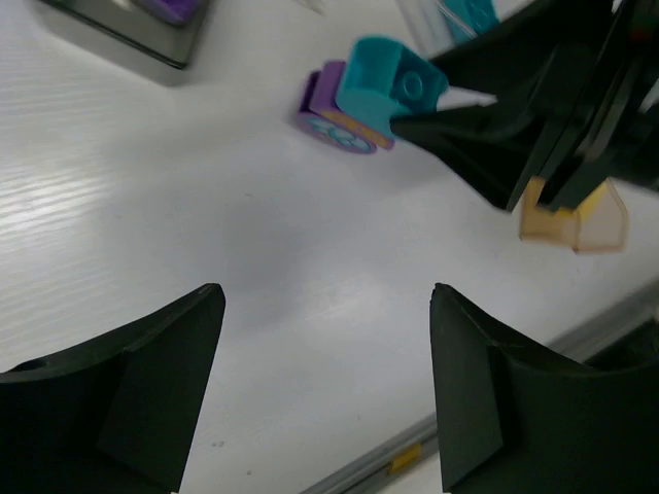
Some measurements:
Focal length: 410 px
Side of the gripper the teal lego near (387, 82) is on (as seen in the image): right
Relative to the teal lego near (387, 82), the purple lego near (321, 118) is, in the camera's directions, 3.4 centimetres left, 0.3 centimetres down and 4.7 centimetres forward.
